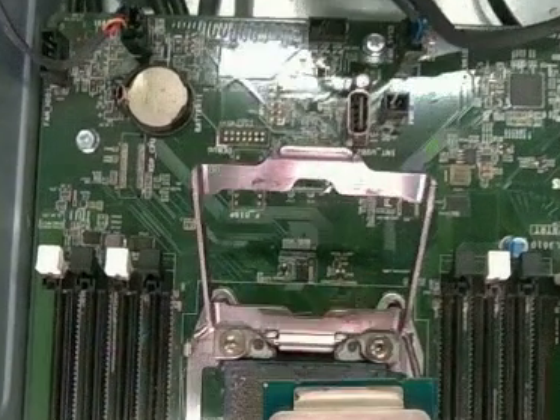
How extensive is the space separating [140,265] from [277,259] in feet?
0.143

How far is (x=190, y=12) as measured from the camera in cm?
22.3

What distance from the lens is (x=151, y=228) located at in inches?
7.84

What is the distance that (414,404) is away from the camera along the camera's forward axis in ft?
0.505

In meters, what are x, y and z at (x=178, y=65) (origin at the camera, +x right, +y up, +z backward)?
(-0.034, 0.048, -0.205)

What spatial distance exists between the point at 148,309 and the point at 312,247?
57 millimetres

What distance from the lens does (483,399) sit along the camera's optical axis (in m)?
0.186

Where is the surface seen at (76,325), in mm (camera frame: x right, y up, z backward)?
(-65, -37, -194)

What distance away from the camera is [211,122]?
0.202 meters

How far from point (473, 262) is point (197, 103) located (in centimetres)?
10.3

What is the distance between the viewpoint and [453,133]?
198 mm

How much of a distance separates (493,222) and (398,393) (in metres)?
0.071

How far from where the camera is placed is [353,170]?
0.634 ft

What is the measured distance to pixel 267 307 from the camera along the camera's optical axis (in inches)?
7.64

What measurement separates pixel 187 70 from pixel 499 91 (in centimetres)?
10.5

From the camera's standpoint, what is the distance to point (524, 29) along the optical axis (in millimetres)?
191

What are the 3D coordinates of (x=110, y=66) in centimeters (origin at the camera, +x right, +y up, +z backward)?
(-5.7, 4.8, -20.5)

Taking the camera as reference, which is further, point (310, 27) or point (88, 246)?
point (310, 27)

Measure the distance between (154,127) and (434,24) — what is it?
0.093 m
